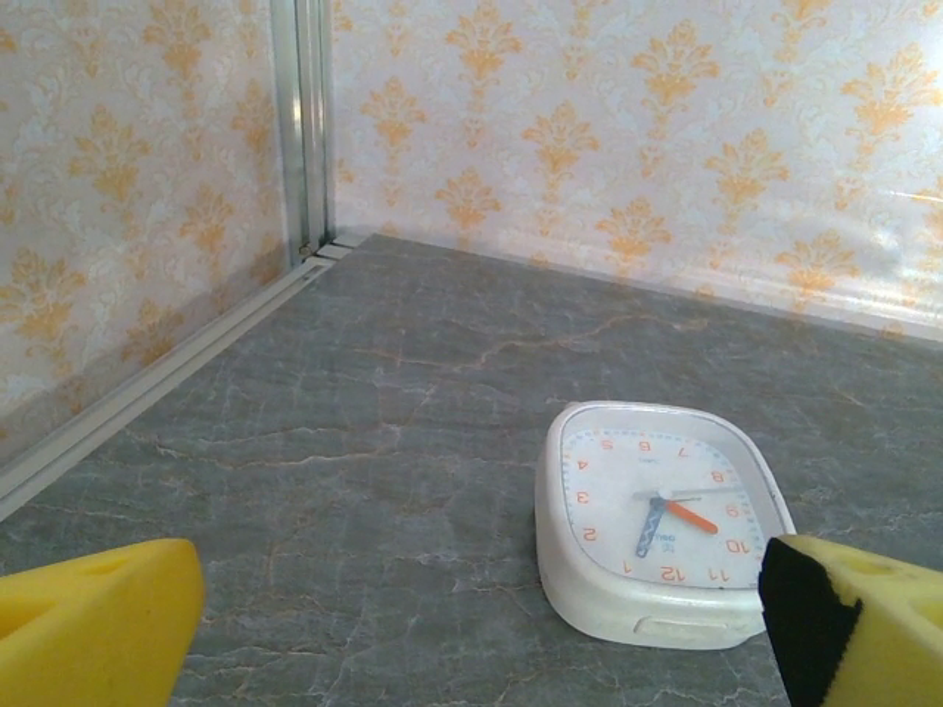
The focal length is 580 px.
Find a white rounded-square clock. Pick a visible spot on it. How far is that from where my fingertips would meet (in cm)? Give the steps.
Where the fingertips would meet: at (471, 569), depth ~ 9.4 cm
White rounded-square clock: at (659, 507), depth ~ 22.1 cm
Ahead = object depth - fingertip depth = 22.1 - 9.4 = 12.7 cm
Right of the fingertips ~ 7.4 cm
Down from the fingertips ~ 2.4 cm
Total distance = sqrt(ahead**2 + right**2 + down**2) = sqrt(12.7**2 + 7.4**2 + 2.4**2) = 14.9 cm
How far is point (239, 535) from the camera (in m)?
0.237
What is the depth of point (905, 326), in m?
0.439
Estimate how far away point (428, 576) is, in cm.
22.8
